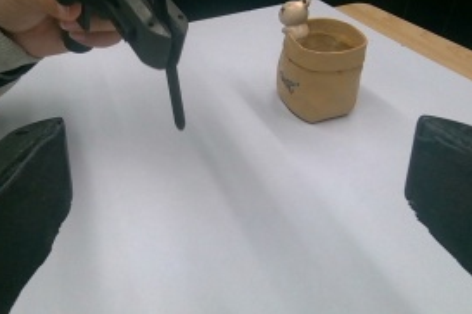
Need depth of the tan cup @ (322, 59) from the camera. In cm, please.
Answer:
About 32 centimeters from the camera.
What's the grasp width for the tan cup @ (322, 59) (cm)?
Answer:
Approximately 7 centimeters.
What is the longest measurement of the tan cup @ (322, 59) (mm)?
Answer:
I'd say 104 millimeters.
